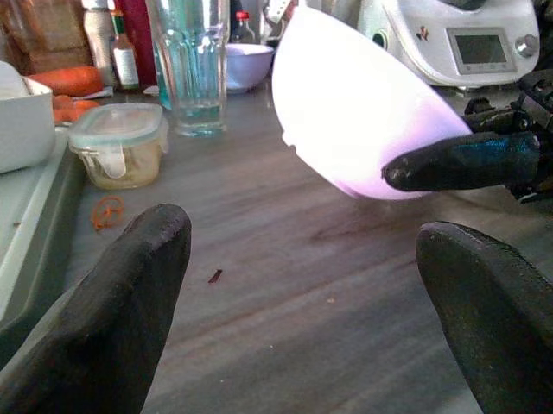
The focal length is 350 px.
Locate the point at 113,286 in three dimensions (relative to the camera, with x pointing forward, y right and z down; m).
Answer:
(0.062, -0.030, 0.014)

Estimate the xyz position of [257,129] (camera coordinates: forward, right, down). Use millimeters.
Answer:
(400, -26, -87)

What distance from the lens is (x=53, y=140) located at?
255mm

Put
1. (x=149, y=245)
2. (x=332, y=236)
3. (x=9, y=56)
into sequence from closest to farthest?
(x=149, y=245), (x=332, y=236), (x=9, y=56)

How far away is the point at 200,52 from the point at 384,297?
0.965 ft

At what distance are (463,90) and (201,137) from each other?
45.5cm

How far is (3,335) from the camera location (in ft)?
0.430

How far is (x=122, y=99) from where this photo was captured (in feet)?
1.707

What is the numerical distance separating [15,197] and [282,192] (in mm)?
176

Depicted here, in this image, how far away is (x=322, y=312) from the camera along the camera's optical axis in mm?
168

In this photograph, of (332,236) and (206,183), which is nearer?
(332,236)

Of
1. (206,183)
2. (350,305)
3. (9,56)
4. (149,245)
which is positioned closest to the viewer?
(149,245)

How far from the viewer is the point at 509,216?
0.790 feet

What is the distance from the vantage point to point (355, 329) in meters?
0.159

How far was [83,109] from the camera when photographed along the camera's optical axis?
0.383m

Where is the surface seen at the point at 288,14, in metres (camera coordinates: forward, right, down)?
(0.662, 0.015, -0.364)

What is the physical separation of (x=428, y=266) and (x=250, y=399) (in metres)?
0.084

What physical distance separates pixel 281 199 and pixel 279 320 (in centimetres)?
11.2

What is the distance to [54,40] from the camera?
506 mm

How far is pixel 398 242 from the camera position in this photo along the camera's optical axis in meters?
0.216

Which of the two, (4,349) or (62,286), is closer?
(4,349)

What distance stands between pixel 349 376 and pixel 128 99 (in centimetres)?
51.1

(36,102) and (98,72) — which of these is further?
(98,72)
